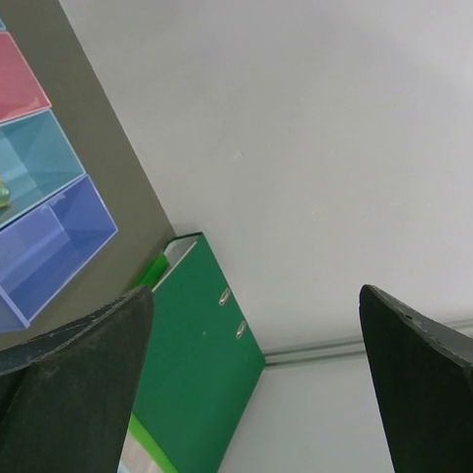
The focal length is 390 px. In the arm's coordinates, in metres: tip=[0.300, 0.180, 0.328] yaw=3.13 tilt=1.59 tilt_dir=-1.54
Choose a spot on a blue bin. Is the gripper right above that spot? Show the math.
Blue bin: pixel (12, 275)
Spot straight below the gripper: left of the picture
Gap right in the picture ≈ 0.079 m
Gap up in the picture ≈ 0.150 m
Picture right, in the arm's axes = (cos(yaw), sin(yaw)) = (cos(3.13), sin(3.13)) = (-1.000, 0.012)
Picture up, in the arm's axes = (-sin(yaw), cos(yaw)) = (-0.012, -1.000)
Move = gap right × picture right + gap up × picture up = 0.079 × (-1.000, 0.012) + 0.150 × (-0.012, -1.000) = (-0.081, -0.149) m
Goal = tip + move = (0.300, 0.180) + (-0.081, -0.149) = (0.219, 0.031) m
Distance to move = √((-0.081)² + (-0.149)²) = 0.170 m
Lined up (within 0.02 m)? 0.170 ≥ 0.02, so no
